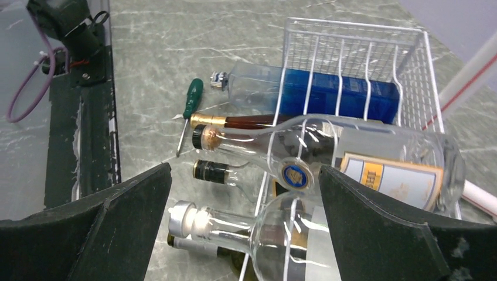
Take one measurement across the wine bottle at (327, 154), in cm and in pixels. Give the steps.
Physical size ~ 25.4 cm
Edge pixels: (193, 133), (464, 177)
Size in pixels = sqrt((464 - 193)**2 + (177 - 133)**2) = 275 px
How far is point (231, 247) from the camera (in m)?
0.23
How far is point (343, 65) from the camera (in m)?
0.53
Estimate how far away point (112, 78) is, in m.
0.54
